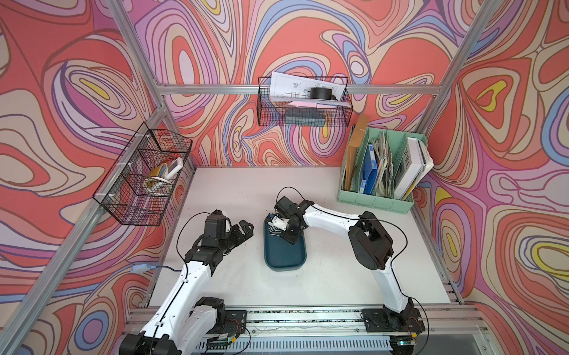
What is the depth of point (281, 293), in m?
0.827
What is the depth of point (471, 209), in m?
0.781
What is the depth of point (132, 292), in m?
0.783
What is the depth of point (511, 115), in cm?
64.3
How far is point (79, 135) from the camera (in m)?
0.586
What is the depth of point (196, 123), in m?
1.049
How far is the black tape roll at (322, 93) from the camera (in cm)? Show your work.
Edge pixels: (309, 92), (334, 94)
Physical size ~ 9.6 cm
Apparent size = sqrt((334 - 309)**2 + (94 - 92)**2) = 25 px
Focal length ~ 220 px
Depth = focal length * physical size / apparent size = 220 * 9.6 / 25 = 84.5 cm
